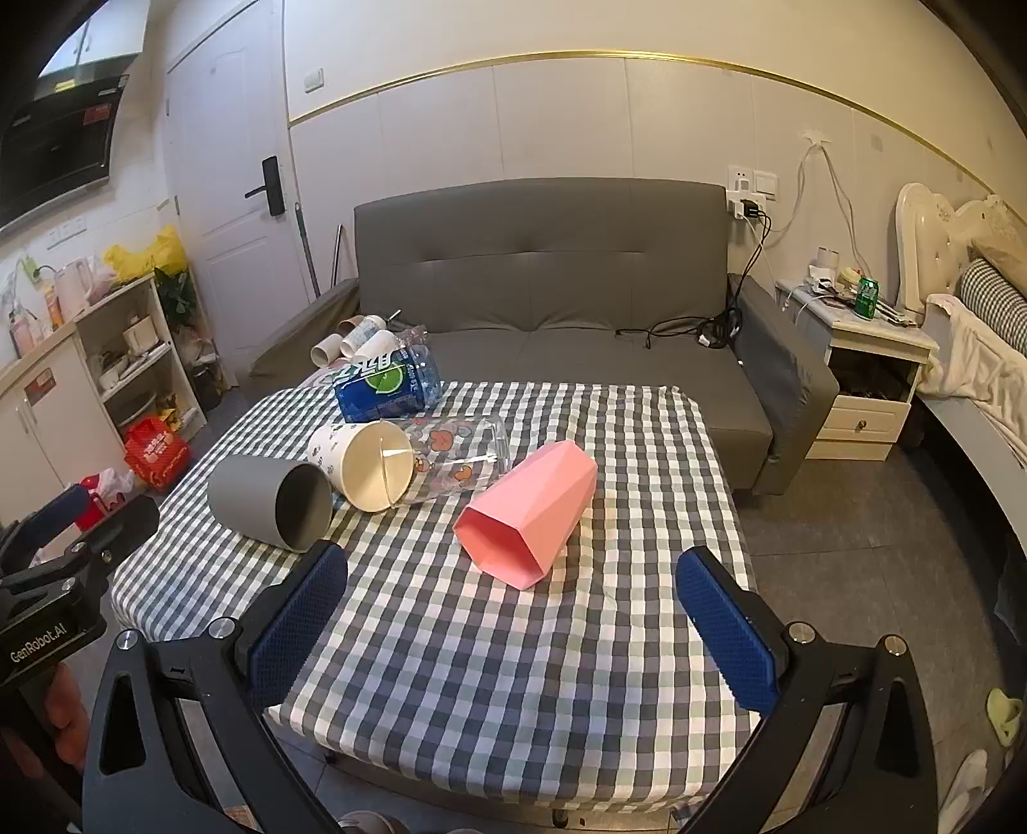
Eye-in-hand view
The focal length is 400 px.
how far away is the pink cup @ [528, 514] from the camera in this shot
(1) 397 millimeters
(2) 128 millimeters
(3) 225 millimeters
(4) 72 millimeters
3
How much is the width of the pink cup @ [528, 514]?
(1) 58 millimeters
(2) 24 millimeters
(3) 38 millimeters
1
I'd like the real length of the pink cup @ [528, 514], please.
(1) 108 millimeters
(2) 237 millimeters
1
